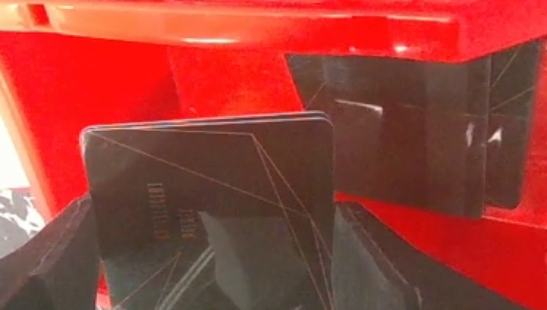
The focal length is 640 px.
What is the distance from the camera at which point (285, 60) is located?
227mm

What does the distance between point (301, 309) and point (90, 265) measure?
5.7cm

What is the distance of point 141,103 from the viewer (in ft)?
0.793

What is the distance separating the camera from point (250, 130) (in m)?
0.140

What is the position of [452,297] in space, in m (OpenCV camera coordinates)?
(0.024, 0.019, 0.087)

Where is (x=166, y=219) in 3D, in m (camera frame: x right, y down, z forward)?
(-0.025, 0.015, 0.147)

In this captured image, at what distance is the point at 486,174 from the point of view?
8.56 inches

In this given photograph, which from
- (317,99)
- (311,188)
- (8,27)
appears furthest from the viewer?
(317,99)

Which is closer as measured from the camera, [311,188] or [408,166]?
[311,188]

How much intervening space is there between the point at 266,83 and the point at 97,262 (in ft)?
0.392

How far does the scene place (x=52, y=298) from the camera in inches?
3.75

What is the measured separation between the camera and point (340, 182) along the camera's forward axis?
0.248m

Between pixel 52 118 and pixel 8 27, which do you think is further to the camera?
pixel 52 118

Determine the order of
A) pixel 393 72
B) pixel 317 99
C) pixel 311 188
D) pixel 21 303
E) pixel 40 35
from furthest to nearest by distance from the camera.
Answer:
pixel 317 99, pixel 393 72, pixel 40 35, pixel 311 188, pixel 21 303

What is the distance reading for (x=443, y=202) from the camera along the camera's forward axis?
9.05 inches

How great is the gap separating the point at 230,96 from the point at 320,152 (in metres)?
0.114

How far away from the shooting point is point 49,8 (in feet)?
0.513

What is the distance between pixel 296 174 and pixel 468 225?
10.8 cm

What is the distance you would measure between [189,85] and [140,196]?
0.118 meters

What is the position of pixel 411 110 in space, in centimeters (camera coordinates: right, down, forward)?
(4.6, -1.5, 21.5)

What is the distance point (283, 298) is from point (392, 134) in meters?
0.088

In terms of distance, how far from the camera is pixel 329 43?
0.131m

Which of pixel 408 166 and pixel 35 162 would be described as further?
pixel 408 166
